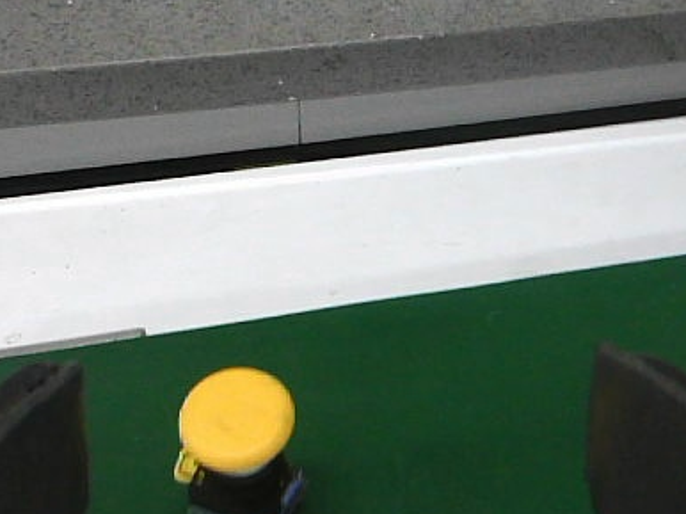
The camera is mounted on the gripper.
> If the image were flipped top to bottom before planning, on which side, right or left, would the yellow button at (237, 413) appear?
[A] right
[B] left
B
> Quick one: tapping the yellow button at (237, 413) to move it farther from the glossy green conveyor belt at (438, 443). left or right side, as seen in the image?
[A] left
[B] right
B
